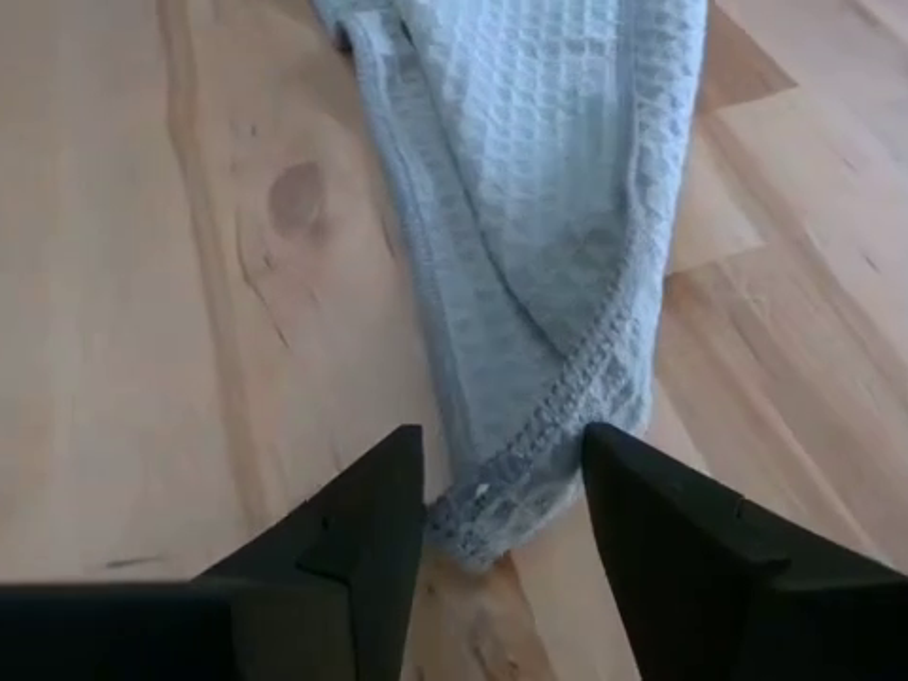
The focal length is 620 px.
Q1. Estimate the sideways and vertical offset of the microfiber towel near column 528, row 93 from the gripper's line of sight. (in centimetres)
A1. Right: 0.9 cm, then up: 6.2 cm

Q2. What's the approach distance from the fingertips to the microfiber towel near column 528, row 93? (in centimetres)
A2. 9.1 cm

